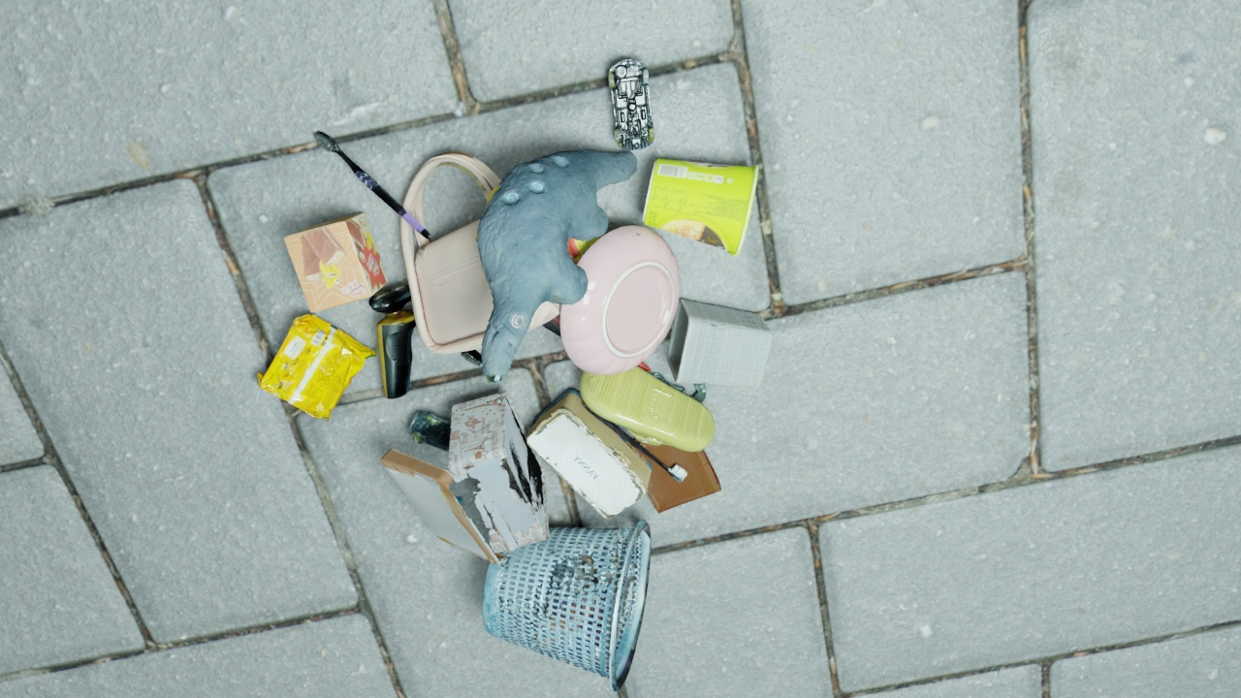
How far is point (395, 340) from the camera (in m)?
1.11
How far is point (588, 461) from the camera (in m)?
1.17
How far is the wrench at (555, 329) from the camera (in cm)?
118.0
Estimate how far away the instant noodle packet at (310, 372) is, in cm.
115.7
